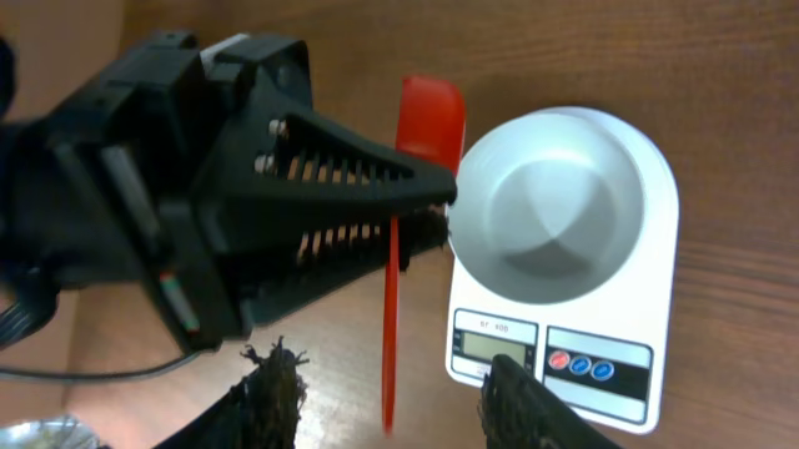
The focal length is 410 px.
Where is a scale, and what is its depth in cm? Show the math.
Location: (564, 212)
Opposite edges: (455, 256), (672, 276)
Size in the image = √((672 − 455)² + (276 − 256)²) = 218 px
Real size ≈ 14.3 cm
Distance = focal length × real size / size in the image = 410 × 14.3 / 218 = 26.9 cm
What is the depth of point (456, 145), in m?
0.162
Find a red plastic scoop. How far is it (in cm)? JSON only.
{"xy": [431, 126], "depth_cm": 15.8}
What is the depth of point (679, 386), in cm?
27.3
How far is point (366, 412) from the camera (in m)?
0.398
